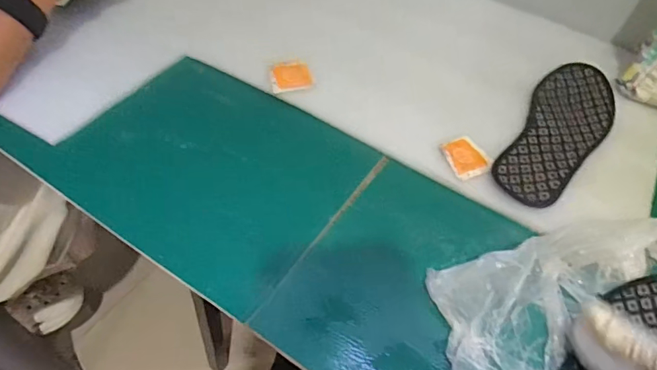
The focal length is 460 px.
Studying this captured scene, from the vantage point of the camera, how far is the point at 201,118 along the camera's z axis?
18.75 inches

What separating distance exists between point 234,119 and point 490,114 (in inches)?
10.87

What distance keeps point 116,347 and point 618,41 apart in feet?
3.54

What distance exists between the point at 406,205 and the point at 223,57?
285 mm

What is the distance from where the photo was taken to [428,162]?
0.47 meters

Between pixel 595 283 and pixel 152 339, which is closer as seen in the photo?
pixel 595 283

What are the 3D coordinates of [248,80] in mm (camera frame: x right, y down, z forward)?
(-90, -118, 522)

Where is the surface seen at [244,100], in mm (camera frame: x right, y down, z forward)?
(-91, -91, 498)

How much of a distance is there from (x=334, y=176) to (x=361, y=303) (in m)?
0.13

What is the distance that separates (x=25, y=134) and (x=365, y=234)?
1.102 ft

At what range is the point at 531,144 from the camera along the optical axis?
1.612 ft

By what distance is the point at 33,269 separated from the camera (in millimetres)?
660

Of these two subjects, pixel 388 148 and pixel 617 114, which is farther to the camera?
pixel 617 114

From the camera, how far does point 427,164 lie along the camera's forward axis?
1.534 feet

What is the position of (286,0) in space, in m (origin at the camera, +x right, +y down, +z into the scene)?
(-0.058, -0.255, 0.640)

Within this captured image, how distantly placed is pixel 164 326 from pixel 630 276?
921 millimetres

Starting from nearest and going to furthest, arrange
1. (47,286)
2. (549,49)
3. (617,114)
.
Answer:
1. (617,114)
2. (549,49)
3. (47,286)

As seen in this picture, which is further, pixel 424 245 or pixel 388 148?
pixel 388 148

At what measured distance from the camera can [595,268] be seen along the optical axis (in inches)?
15.98

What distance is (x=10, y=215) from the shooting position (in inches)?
24.32

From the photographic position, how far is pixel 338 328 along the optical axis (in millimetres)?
356

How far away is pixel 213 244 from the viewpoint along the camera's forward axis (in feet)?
1.26

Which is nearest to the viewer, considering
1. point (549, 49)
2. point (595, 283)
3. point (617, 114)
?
point (595, 283)
